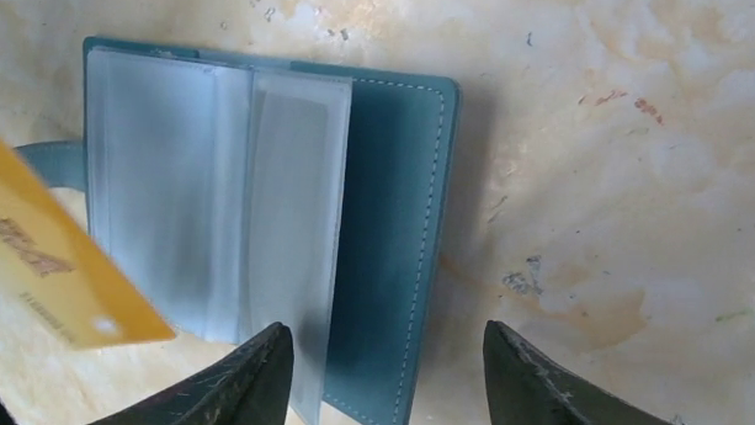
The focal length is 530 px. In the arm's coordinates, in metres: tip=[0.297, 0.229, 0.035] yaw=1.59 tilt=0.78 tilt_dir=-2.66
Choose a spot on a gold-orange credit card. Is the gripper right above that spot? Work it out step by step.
Gold-orange credit card: at (41, 251)
Where the gripper would land: (387, 332)
Offset right in the image ≈ -0.102 m
Offset up in the image ≈ 0.019 m
Image right, in the arm's axes = (cos(yaw), sin(yaw)) = (cos(1.59), sin(1.59)) = (-0.019, 1.000)
Image up, in the arm's axes = (-sin(yaw), cos(yaw)) = (-1.000, -0.019)
Move = offset right * image right + offset up * image up = -0.102 * (-0.019, 1.000) + 0.019 * (-1.000, -0.019) = (-0.017, -0.102) m
New position = tip + move = (0.297, 0.229) + (-0.017, -0.102) = (0.280, 0.127) m
Distance to move = sqrt((-0.017)^2 + (-0.102)^2) = 0.103 m
Lined up (within 0.02 m)? 0.103 >= 0.02, so no
